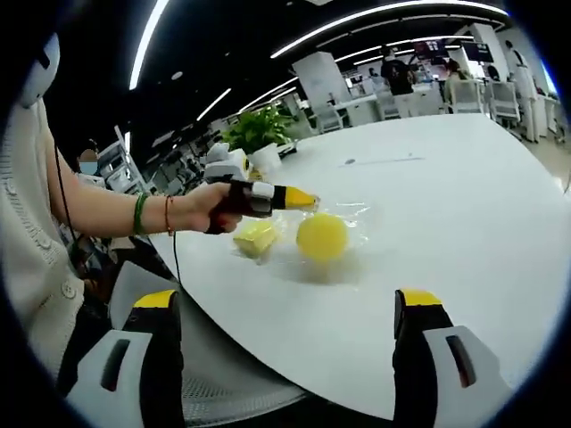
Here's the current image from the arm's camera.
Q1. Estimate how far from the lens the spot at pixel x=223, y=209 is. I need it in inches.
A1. 11.5 in

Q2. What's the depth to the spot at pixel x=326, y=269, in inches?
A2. 11.3 in

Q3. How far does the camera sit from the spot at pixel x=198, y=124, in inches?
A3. 184.0 in

